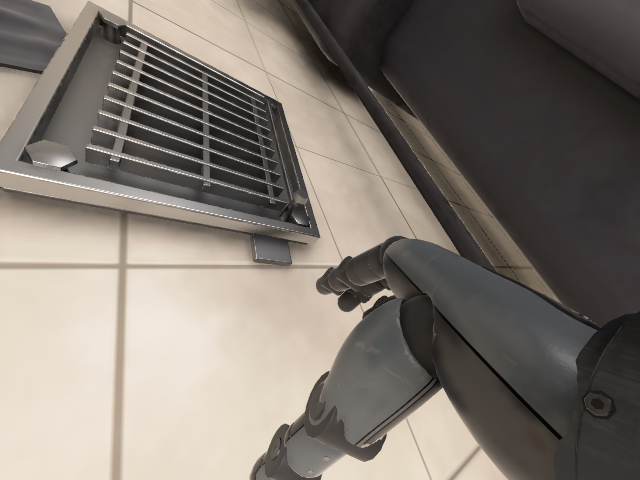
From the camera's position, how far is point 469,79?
654 millimetres

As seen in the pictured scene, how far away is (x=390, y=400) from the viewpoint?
8.0 cm

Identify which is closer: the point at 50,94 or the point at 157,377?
the point at 157,377

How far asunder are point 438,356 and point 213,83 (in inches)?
23.36

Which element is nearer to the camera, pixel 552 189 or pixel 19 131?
pixel 19 131

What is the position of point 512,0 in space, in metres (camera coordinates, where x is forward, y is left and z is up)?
(0.595, -0.429, 0.534)

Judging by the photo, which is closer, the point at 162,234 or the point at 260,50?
the point at 162,234

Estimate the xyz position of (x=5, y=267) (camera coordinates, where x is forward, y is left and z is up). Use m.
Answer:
(0.219, 0.258, -0.023)

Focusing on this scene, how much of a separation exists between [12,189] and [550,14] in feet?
2.728

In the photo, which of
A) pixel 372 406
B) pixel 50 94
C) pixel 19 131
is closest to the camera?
pixel 372 406

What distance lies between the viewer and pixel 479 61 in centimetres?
63.9

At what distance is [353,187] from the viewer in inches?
26.60

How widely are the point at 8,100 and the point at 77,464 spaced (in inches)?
14.81

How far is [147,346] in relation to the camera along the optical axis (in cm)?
24.5

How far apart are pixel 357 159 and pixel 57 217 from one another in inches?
27.03

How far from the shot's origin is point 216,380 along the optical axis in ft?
0.857

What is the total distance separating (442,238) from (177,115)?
0.762 meters

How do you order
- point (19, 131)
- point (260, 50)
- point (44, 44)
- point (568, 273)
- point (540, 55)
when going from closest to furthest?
point (19, 131), point (44, 44), point (568, 273), point (540, 55), point (260, 50)

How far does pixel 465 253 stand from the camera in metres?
0.427

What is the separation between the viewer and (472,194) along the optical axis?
4.903ft

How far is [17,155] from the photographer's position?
0.770ft

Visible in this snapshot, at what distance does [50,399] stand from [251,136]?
420mm

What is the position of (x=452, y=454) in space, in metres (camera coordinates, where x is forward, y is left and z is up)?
(0.378, -0.188, -0.304)
